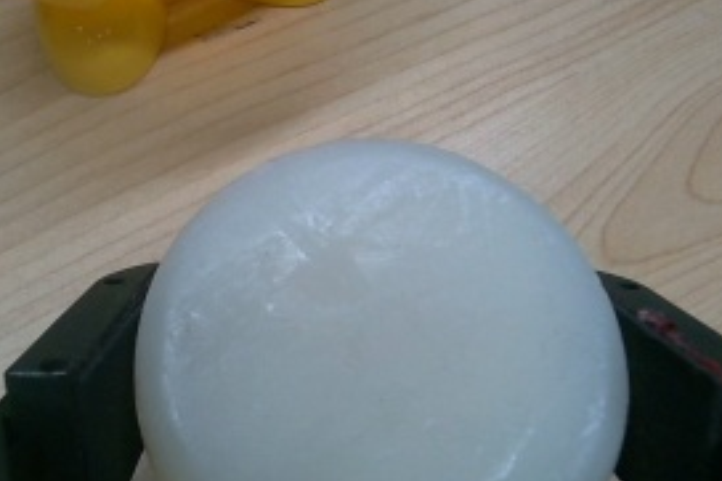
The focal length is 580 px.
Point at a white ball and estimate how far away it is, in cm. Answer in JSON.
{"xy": [380, 362], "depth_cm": 7.0}
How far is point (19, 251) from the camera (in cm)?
13.1
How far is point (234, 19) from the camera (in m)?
0.16
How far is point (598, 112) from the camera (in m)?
0.15
